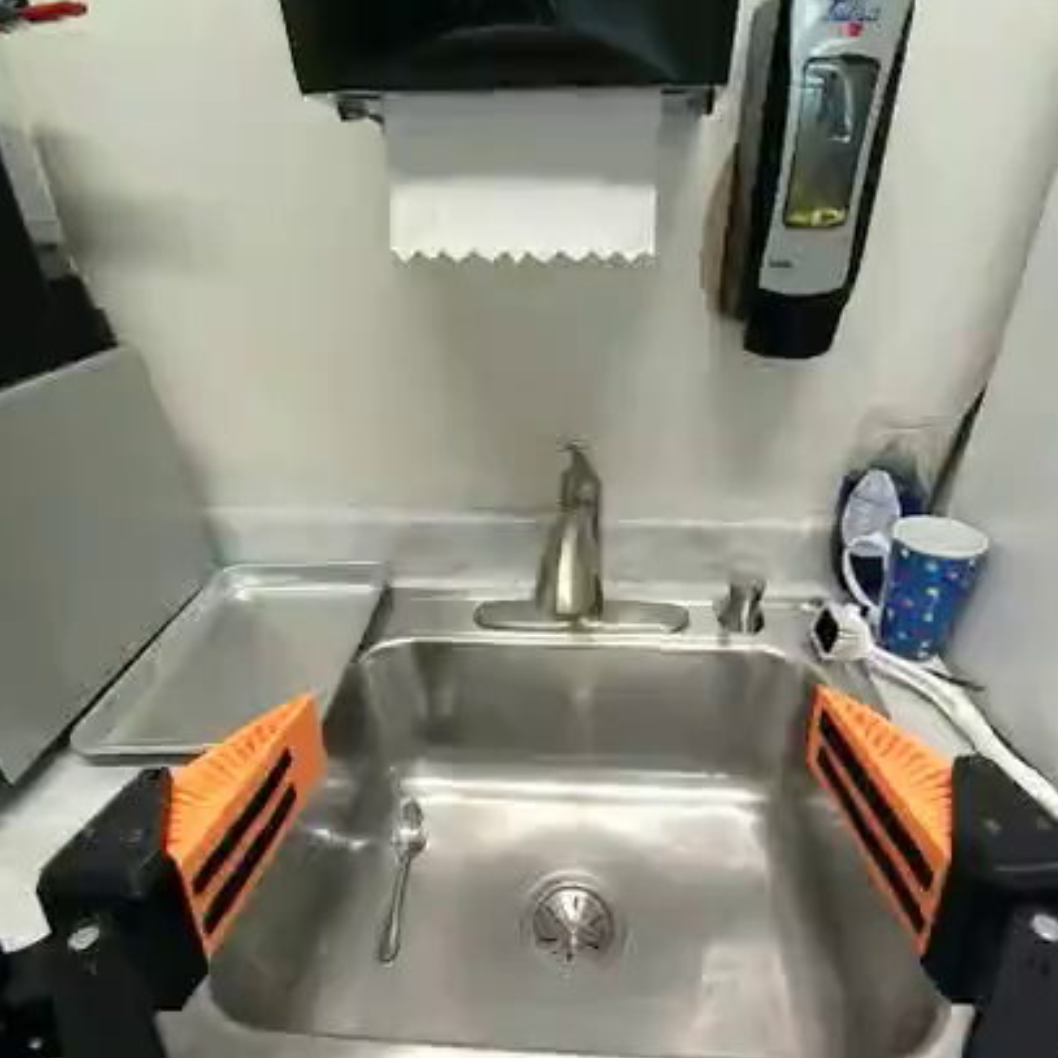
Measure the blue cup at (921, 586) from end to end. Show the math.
Actual size ≈ 15.5 cm
Endpoints: (896, 654), (948, 518)
Size in pixels = sqrt((948 - 896)^2 + (654 - 518)^2) = 146 px
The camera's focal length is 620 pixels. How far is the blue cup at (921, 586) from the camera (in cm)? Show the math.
Distance from the camera = focal length * actual size / size in pixels = 620 * 15.5 / 146 = 65.8 cm
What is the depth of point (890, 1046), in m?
0.45
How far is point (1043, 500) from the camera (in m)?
0.55
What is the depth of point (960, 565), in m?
0.61
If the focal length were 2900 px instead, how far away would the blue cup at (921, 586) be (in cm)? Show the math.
Distance from the camera = focal length * actual size / size in pixels = 2900 * 15.5 / 146 = 307.9 cm
